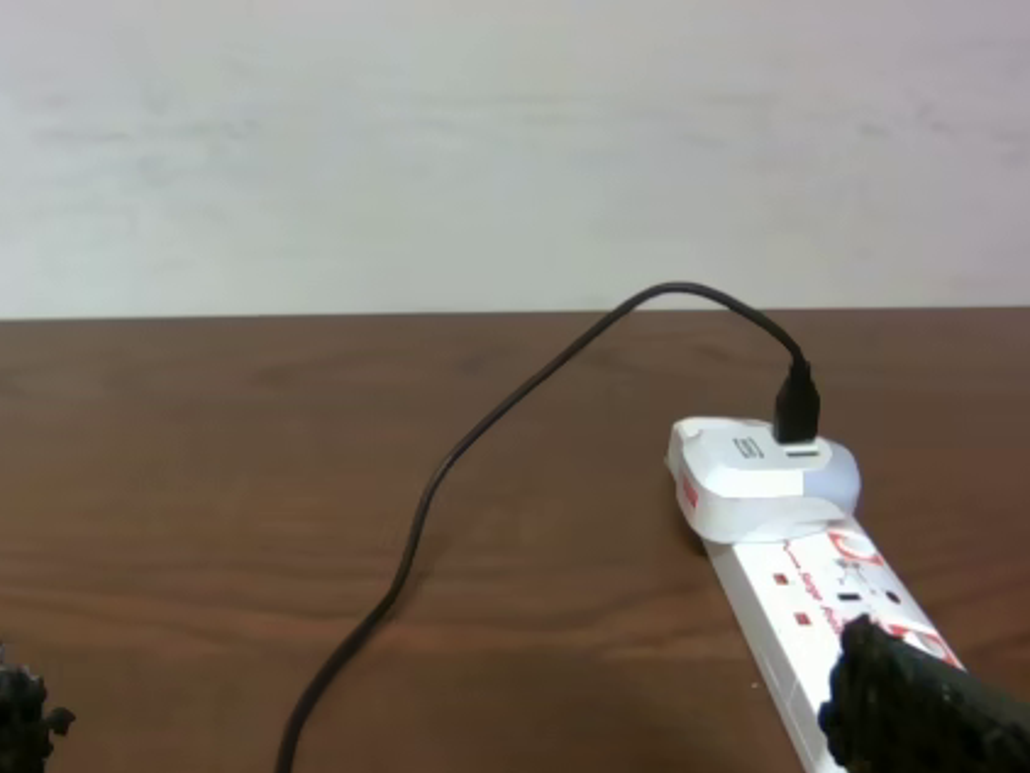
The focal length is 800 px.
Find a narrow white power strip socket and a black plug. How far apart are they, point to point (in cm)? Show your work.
Narrow white power strip socket: at (809, 576), depth ~ 31.3 cm
Black plug: at (796, 410), depth ~ 32.8 cm
Gap in the image plane ~ 6.6 cm
Depth gap = 32.8 - 31.3 = 1.5 cm
Distance = sqrt(gap in the image plane**2 + depth gap**2) = sqrt(6.6**2 + 1.5**2) = 6.8 cm
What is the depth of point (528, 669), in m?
0.313
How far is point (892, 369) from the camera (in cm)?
51.5
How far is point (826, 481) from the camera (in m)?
0.322
